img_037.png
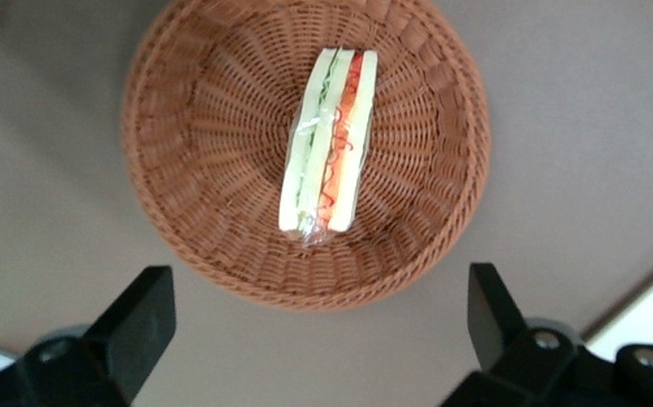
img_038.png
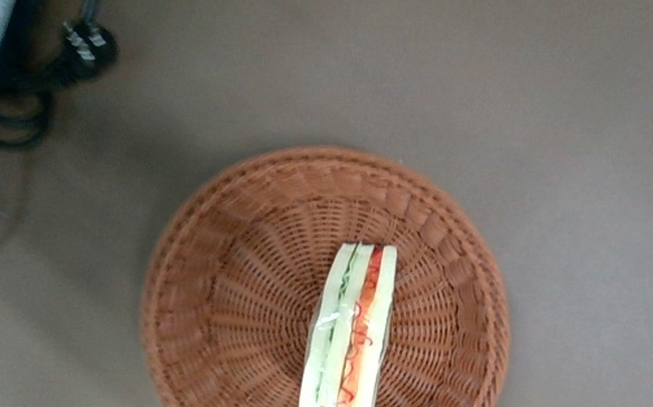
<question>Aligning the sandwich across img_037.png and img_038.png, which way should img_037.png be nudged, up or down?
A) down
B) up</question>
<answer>A</answer>
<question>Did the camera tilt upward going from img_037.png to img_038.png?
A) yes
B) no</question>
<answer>A</answer>
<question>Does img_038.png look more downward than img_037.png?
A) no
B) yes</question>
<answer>A</answer>
